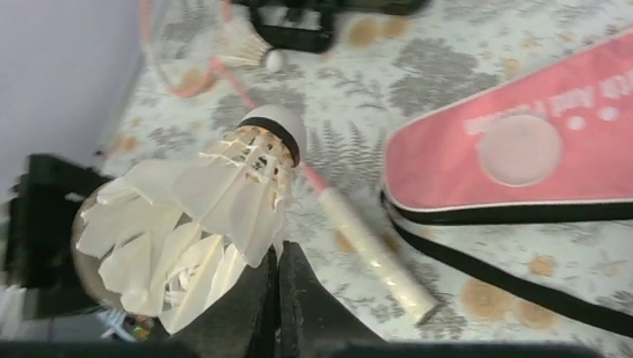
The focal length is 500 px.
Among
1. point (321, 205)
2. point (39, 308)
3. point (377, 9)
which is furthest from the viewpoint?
point (377, 9)

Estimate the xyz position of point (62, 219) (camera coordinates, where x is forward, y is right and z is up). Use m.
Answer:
(0.350, -0.185, -0.029)

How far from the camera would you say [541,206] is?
431mm

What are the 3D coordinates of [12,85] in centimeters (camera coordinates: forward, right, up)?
(74.6, -47.4, 14.6)

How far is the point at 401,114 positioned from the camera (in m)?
0.542

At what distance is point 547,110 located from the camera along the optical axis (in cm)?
45.0

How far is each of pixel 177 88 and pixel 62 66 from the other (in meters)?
0.220

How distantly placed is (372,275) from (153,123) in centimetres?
43.3

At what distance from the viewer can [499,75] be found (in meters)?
0.499

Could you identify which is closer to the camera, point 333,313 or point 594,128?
point 333,313

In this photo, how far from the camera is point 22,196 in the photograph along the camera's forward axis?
0.326 meters

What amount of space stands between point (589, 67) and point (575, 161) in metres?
0.082

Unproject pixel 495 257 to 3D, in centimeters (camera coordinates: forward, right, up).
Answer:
(45.5, 15.8, -7.0)

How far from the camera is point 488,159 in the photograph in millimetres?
463

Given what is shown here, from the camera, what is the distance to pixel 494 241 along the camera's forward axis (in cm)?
45.9

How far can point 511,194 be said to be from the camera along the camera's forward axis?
44.4cm

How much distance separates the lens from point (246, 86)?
67.2cm

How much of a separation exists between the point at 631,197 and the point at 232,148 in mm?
359

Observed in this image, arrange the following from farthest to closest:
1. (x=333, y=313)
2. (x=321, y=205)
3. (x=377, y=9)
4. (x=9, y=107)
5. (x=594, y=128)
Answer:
(x=9, y=107)
(x=377, y=9)
(x=321, y=205)
(x=594, y=128)
(x=333, y=313)

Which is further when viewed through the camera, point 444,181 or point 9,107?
point 9,107

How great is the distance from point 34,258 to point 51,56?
0.573 meters

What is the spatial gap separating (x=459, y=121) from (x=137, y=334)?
1.597 feet

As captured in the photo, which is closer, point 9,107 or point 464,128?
point 464,128
